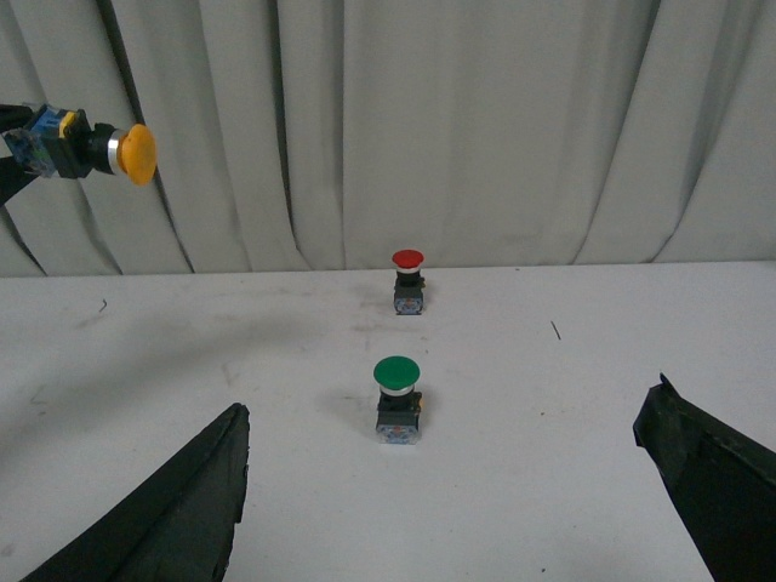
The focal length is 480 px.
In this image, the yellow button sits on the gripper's left.
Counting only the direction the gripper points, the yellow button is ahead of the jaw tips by 21.3 centimeters.
